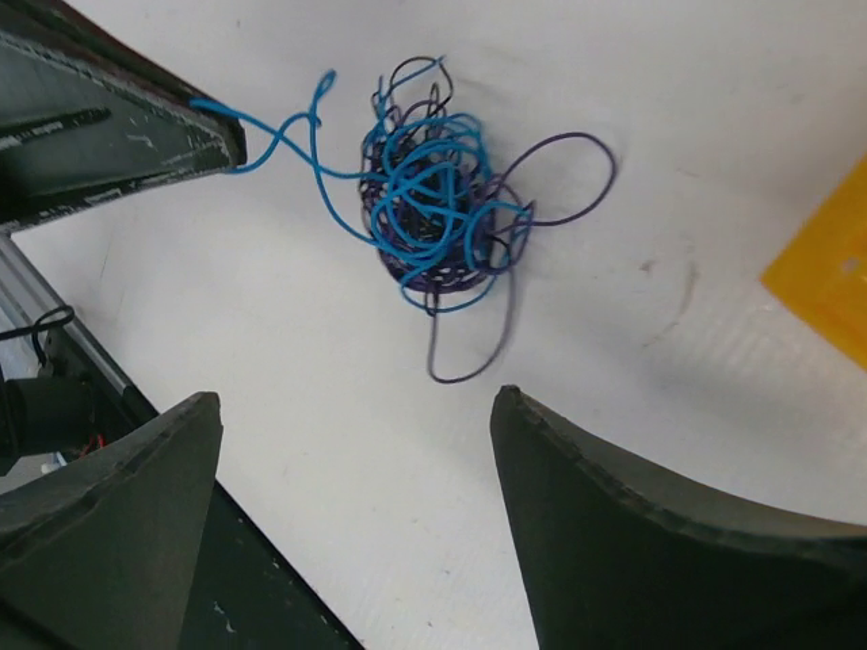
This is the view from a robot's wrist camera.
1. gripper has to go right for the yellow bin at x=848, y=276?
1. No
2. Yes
2
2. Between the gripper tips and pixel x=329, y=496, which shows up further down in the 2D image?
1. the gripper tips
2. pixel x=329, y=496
2
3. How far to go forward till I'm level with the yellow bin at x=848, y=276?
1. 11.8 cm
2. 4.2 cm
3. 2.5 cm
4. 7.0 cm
3
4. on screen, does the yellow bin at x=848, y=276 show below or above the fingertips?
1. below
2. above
2
